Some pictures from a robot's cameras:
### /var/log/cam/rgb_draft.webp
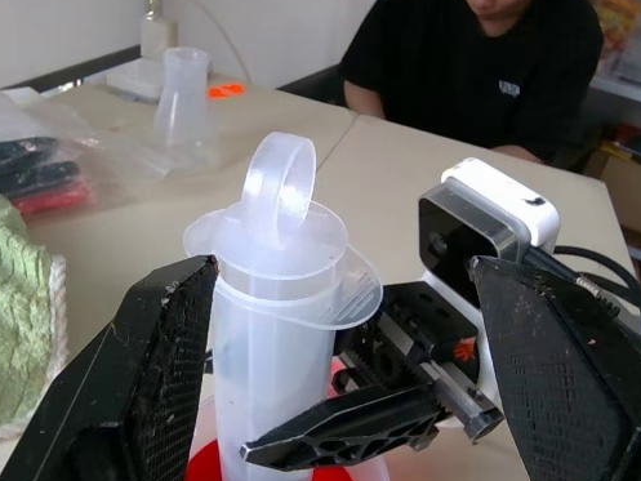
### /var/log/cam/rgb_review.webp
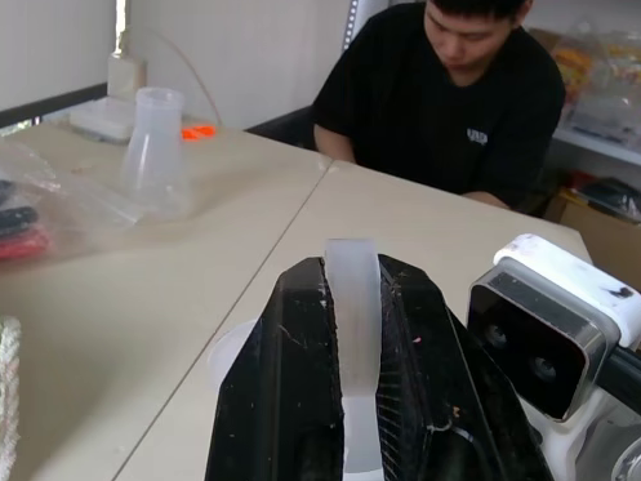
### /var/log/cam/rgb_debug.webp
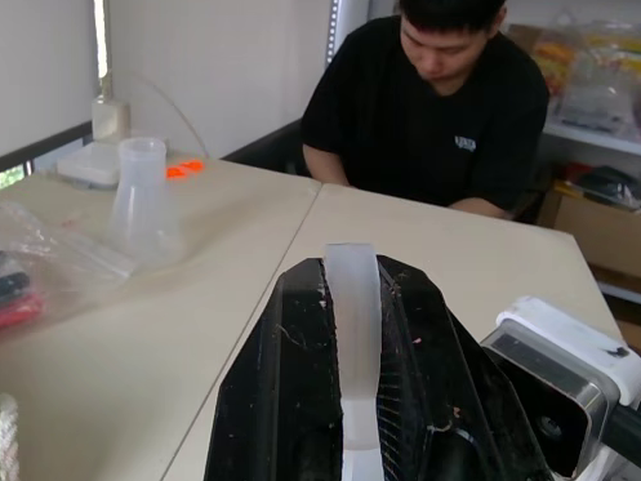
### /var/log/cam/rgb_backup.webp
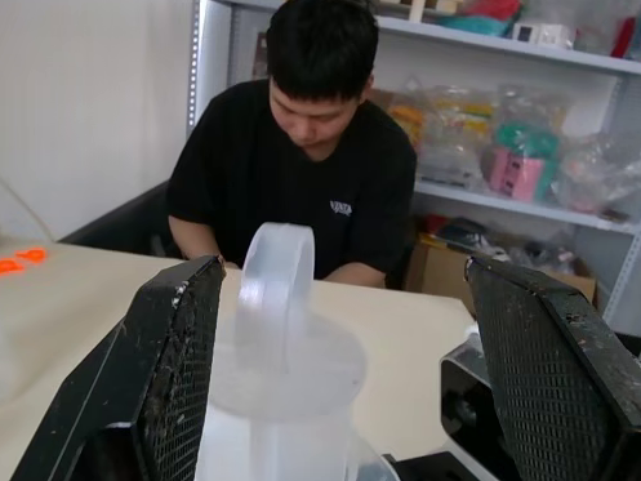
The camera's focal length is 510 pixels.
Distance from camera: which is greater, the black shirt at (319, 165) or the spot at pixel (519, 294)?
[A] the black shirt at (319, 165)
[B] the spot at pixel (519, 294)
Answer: [A] the black shirt at (319, 165)
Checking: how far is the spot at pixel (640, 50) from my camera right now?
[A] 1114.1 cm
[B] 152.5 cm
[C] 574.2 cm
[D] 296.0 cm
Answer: [B] 152.5 cm
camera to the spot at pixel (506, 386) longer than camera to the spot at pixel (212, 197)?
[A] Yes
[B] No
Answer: [B] No
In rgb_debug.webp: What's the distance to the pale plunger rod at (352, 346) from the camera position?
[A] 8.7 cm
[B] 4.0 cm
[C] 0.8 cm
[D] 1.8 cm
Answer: [A] 8.7 cm
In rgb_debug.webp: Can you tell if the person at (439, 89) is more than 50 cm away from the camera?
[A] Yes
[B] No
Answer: [A] Yes
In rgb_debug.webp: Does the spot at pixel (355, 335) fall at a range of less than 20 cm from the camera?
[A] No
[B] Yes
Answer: [B] Yes
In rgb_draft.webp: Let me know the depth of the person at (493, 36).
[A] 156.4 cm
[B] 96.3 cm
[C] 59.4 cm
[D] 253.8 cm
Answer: [B] 96.3 cm
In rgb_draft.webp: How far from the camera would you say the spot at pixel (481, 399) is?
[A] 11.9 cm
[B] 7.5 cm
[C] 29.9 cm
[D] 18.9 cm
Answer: [D] 18.9 cm
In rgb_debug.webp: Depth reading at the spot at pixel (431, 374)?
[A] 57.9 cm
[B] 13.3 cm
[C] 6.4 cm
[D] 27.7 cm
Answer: [C] 6.4 cm
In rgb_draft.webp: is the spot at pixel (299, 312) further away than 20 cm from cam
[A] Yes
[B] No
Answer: [B] No
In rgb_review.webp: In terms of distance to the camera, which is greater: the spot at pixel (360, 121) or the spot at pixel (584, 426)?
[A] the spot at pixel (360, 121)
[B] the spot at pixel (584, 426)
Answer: [A] the spot at pixel (360, 121)
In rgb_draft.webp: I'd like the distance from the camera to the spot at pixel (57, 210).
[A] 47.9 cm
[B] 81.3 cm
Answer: [A] 47.9 cm
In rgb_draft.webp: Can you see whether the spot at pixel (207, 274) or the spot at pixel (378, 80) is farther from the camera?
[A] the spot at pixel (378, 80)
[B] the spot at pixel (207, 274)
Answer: [A] the spot at pixel (378, 80)
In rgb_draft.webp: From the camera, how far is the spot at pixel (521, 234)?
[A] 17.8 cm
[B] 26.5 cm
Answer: [A] 17.8 cm
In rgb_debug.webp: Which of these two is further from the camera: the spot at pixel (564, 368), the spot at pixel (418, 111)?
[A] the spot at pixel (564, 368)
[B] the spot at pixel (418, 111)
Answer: [B] the spot at pixel (418, 111)
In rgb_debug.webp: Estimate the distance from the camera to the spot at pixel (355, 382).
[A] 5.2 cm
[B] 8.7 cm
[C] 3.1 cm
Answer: [B] 8.7 cm
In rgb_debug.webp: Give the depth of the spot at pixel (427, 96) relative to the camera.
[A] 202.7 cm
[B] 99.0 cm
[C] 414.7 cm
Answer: [B] 99.0 cm
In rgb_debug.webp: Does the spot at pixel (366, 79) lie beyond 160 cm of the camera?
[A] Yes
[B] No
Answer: [B] No
